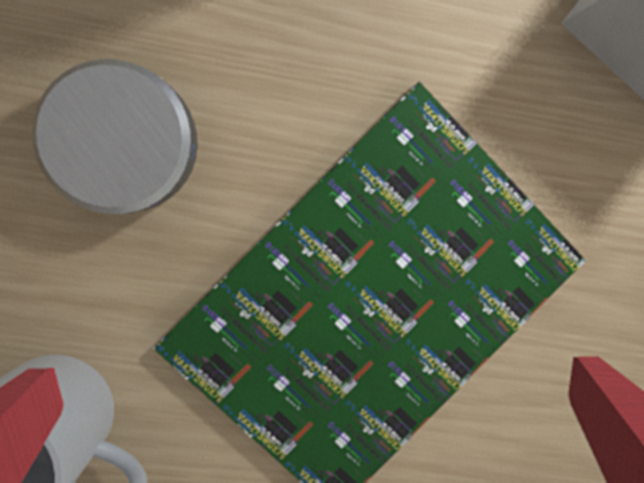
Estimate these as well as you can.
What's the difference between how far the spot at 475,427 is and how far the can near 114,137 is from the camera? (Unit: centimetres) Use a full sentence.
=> The depth offset of the spot at 475,427 relative to the can near 114,137 is 6.3 cm.
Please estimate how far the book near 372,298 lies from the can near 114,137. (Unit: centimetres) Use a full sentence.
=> Measured in 3D, the distance from the book near 372,298 to the can near 114,137 is 17.7 cm.
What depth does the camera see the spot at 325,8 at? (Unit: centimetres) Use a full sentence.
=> Measured from the camera, the spot at 325,8 is 36.1 cm away.
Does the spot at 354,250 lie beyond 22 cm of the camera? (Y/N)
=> Y
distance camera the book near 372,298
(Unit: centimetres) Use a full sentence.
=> From the lens, the book near 372,298 is about 36.8 cm away.
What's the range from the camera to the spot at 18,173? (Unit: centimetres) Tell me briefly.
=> The scene depth at the spot at 18,173 is 36.0 cm.
